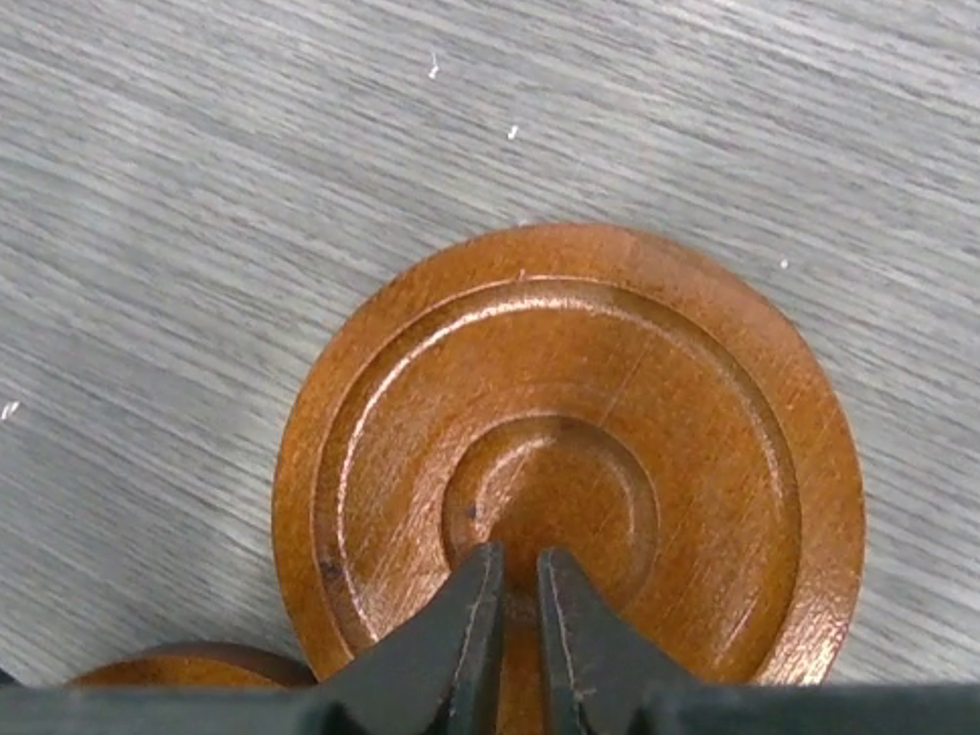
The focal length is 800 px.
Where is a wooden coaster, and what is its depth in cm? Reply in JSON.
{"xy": [584, 387], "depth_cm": 14.5}
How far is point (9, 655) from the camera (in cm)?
17.9
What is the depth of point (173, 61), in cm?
16.6
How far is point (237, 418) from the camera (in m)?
0.167
